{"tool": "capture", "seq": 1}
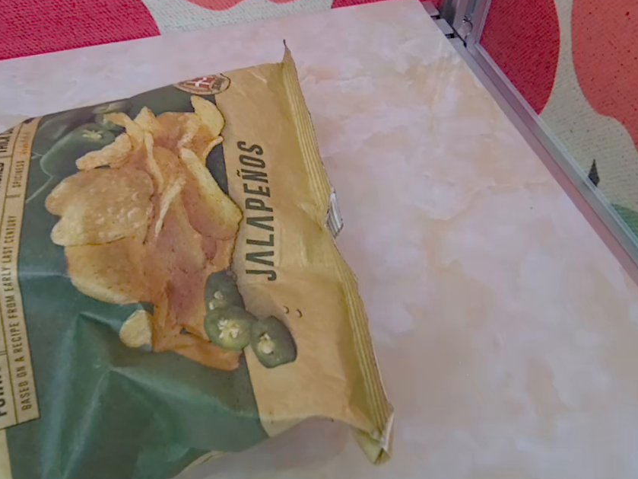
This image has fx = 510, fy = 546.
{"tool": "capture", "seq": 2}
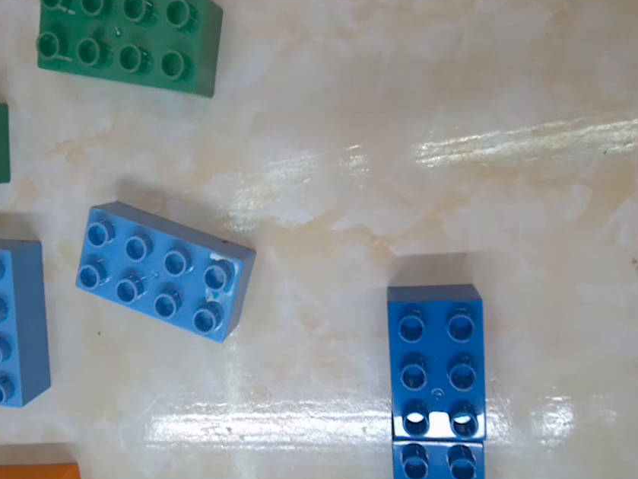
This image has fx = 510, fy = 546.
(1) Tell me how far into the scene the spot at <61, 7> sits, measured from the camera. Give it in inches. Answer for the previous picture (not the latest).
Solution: 15.7 in
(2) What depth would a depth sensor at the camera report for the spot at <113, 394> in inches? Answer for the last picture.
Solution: 8.7 in
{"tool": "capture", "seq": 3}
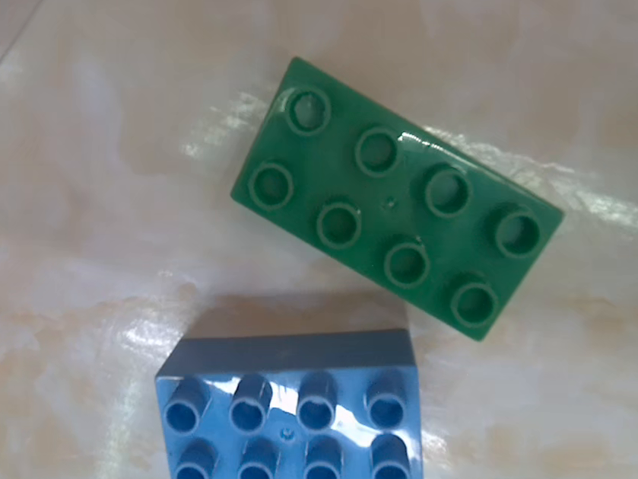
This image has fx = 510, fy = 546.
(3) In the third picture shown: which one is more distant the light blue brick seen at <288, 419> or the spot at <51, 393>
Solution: The spot at <51, 393>
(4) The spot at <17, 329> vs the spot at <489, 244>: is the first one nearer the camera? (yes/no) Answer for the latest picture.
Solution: No
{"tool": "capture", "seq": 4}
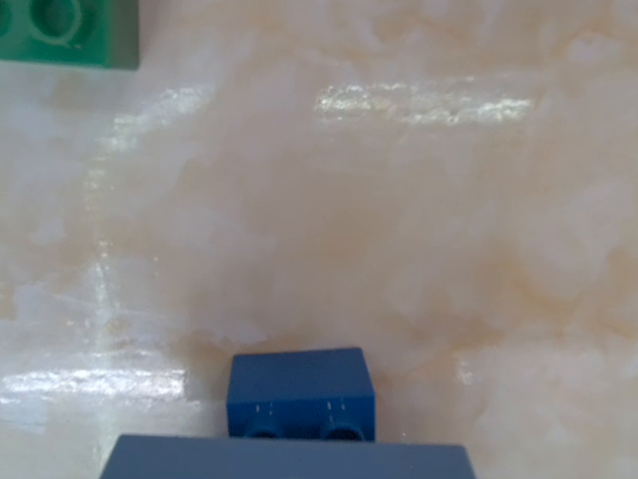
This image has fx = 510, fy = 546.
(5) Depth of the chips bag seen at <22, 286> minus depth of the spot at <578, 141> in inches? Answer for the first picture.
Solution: -8.7 in
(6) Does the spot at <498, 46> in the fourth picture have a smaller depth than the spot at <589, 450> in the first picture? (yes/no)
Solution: Yes
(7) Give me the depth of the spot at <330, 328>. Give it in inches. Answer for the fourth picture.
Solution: 5.0 in
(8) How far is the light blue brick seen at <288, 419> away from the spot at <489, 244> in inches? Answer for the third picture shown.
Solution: 2.3 in
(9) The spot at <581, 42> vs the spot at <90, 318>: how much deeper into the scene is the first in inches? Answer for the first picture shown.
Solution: 8.4 in
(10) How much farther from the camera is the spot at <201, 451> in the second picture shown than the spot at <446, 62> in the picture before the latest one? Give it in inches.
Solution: 3.9 in
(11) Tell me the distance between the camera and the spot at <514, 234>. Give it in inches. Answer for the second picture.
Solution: 7.6 in
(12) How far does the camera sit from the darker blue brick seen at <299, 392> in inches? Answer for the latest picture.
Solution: 4.2 in
